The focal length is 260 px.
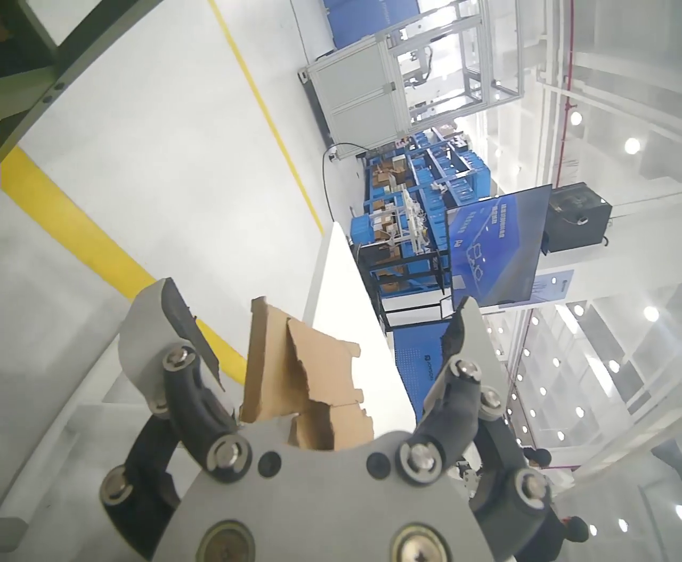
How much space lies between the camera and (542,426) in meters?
5.210

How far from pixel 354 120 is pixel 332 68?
523mm

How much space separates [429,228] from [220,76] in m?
3.080

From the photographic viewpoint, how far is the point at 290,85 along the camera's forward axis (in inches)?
85.54

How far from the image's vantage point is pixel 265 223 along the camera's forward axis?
141.3 cm

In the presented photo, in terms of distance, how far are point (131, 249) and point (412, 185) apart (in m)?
4.844

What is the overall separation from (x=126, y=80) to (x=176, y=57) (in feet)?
1.130

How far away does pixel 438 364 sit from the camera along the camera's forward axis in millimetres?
3658

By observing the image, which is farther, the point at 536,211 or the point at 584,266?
the point at 584,266

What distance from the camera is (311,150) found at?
2.399m

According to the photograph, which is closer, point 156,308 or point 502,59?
point 156,308

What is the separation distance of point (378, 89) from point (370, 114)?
0.803 feet

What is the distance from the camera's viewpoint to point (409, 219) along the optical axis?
281.1 centimetres

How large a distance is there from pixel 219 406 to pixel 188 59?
1.536 metres

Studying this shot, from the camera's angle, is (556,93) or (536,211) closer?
(536,211)

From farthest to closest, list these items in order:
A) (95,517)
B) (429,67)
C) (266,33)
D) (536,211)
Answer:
(429,67)
(536,211)
(266,33)
(95,517)

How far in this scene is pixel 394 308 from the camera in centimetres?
388.3

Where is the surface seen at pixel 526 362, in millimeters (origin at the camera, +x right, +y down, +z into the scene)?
(4601, 1762, 5635)

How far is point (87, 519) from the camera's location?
0.490 m

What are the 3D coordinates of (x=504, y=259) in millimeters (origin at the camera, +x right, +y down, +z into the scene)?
(1722, -250, 2407)

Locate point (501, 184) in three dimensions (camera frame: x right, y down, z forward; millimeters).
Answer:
(3866, -2233, 5439)

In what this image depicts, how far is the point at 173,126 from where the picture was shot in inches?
36.93

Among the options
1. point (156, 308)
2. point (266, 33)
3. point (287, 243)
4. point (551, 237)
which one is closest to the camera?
point (156, 308)
